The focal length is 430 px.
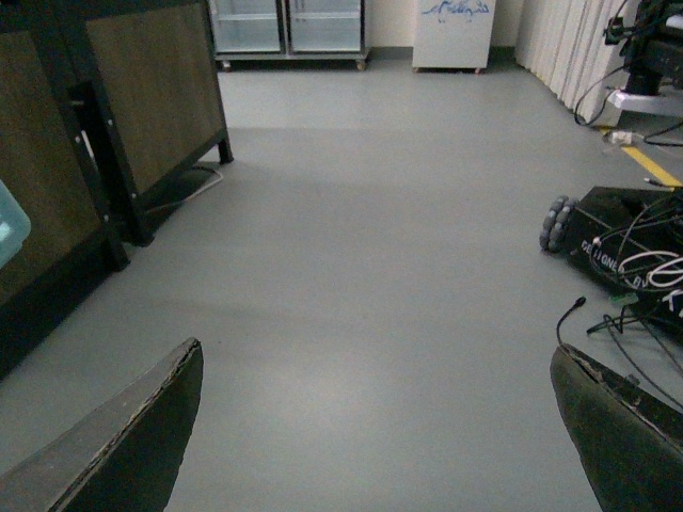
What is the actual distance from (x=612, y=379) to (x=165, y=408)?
8.7cm

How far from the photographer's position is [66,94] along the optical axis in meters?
0.974

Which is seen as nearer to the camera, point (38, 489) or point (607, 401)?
point (38, 489)

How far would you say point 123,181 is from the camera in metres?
1.162

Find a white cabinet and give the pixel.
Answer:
(454,32)

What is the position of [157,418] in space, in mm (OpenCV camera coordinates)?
(-34, 29, 77)

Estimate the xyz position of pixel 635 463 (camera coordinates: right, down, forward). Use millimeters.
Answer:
(52, 36, 74)

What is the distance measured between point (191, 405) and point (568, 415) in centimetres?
8.2

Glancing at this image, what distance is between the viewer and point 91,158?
1066mm

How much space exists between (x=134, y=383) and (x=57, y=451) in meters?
0.018

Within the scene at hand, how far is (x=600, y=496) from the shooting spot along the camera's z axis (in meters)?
0.084

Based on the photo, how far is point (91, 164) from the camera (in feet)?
3.488

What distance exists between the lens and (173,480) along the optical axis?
0.086m

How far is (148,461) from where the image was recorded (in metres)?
0.076

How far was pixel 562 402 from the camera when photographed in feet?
0.310

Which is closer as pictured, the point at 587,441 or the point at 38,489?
the point at 38,489

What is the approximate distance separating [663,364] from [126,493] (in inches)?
39.12
